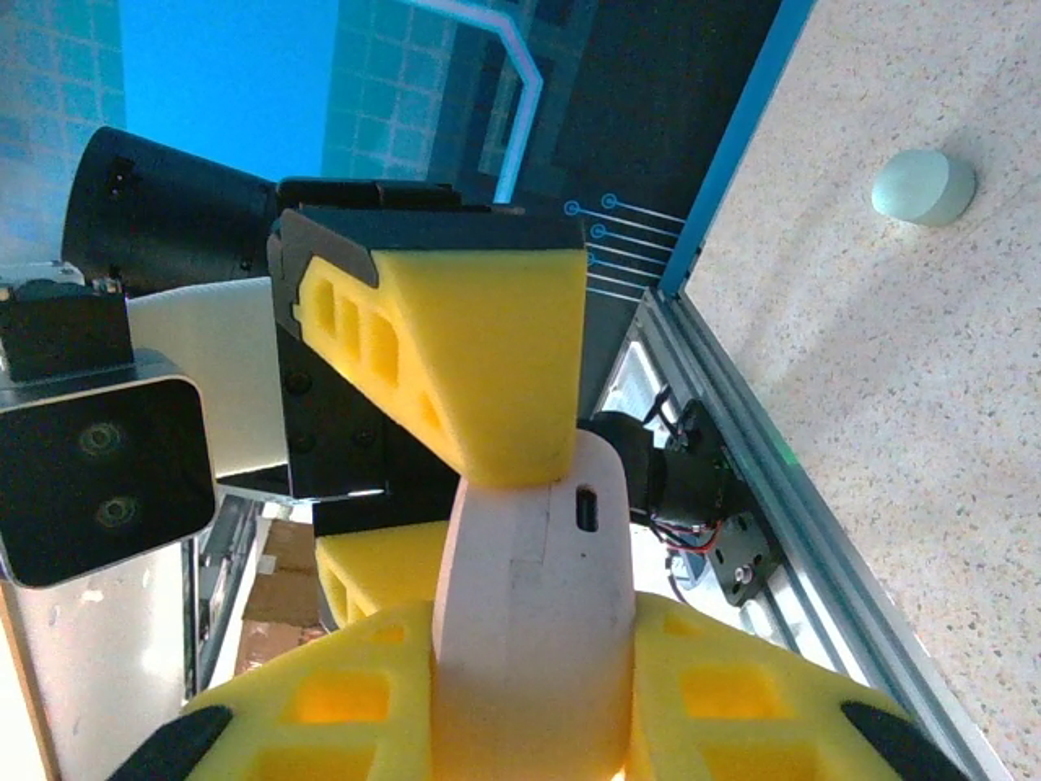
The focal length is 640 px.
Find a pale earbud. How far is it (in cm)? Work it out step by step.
Location: (923, 186)
Edge pixels: (877, 175), (971, 198)
Size in pixels = sqrt((971 - 877)^2 + (198 - 175)^2) = 97 px
Real size ≈ 5.5 cm
Depth = focal length * real size / size in pixels = 640 * 5.5 / 97 = 36.3 cm
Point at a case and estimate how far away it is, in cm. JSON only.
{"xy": [531, 620], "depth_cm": 7.6}
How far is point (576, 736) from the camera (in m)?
0.074
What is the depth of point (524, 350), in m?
0.092
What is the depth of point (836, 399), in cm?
44.1
